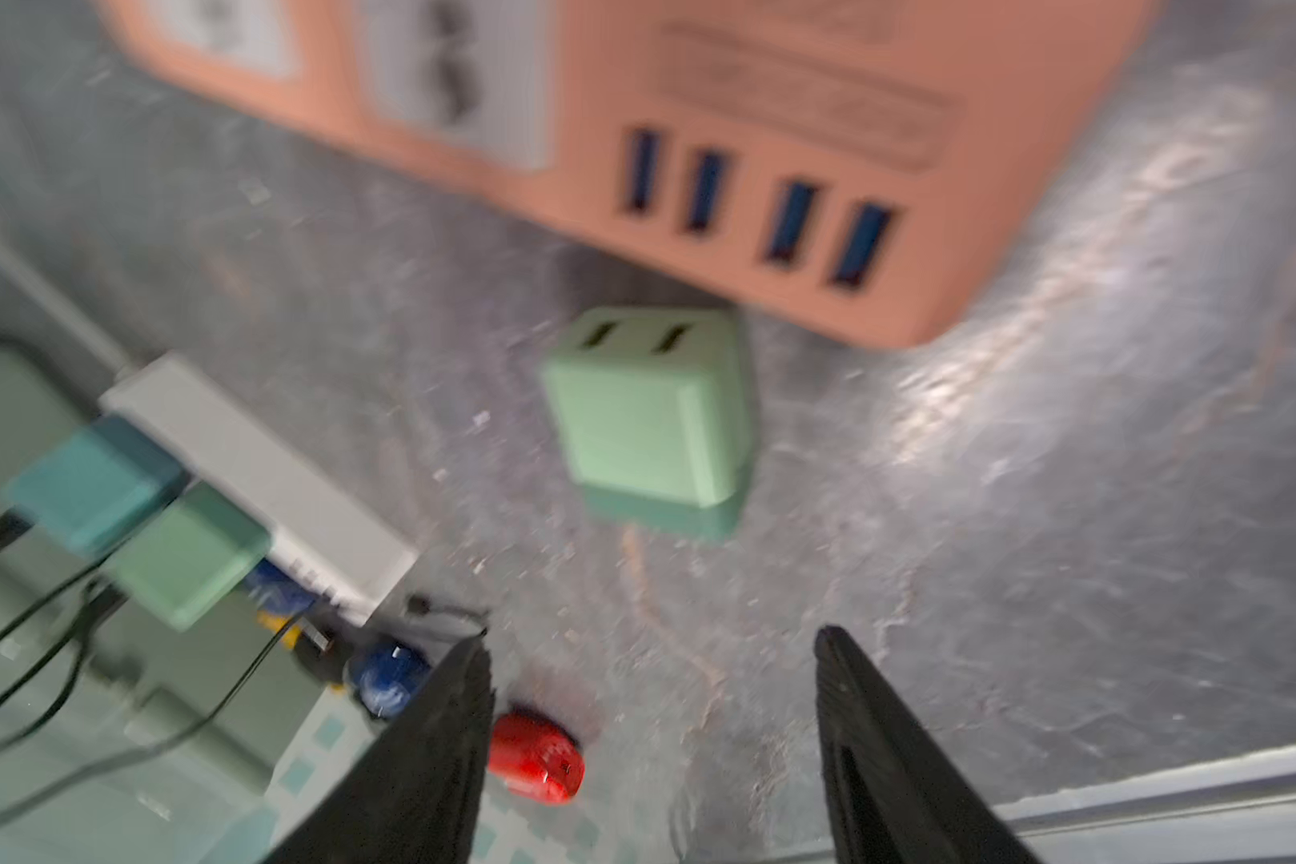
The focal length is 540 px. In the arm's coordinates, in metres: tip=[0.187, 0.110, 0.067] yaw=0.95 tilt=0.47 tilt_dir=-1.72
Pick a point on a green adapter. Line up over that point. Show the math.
Green adapter: at (652, 419)
Going straight down, the gripper lands at: (717, 523)
Offset right in the picture: about -0.017 m
Offset up in the picture: about 0.021 m
Picture right, in the arm's axes = (cos(yaw), sin(yaw)) = (cos(0.95), sin(0.95)) = (0.582, 0.813)
Picture up, in the arm's axes = (-sin(yaw), cos(yaw)) = (-0.813, 0.582)
Move = offset right * picture right + offset up * picture up = -0.017 * (0.582, 0.813) + 0.021 * (-0.813, 0.582) = (-0.027, -0.002) m
Target = tip + move = (0.187, 0.110) + (-0.027, -0.002) = (0.160, 0.108) m
Length of the move = sqrt((-0.027)^2 + (-0.002)^2) = 0.027 m
Already lined up (within 0.02 m)? 0.027 >= 0.02, so no
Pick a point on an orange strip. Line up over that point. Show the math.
Orange strip: at (723, 78)
Going straight down, the gripper lands at: (717, 523)
Offset right in the picture: about -0.004 m
Offset up in the picture: about 0.085 m
Picture right, in the arm's axes = (cos(yaw), sin(yaw)) = (cos(0.95), sin(0.95)) = (0.582, 0.813)
Picture up, in the arm's axes = (-sin(yaw), cos(yaw)) = (-0.813, 0.582)
Move = offset right * picture right + offset up * picture up = -0.004 * (0.582, 0.813) + 0.085 * (-0.813, 0.582) = (-0.071, 0.046) m
Target = tip + move = (0.187, 0.110) + (-0.071, 0.046) = (0.116, 0.156) m
Length of the move = sqrt((-0.071)^2 + 0.046^2) = 0.085 m
Already lined up (within 0.02 m)? 0.085 >= 0.02, so no
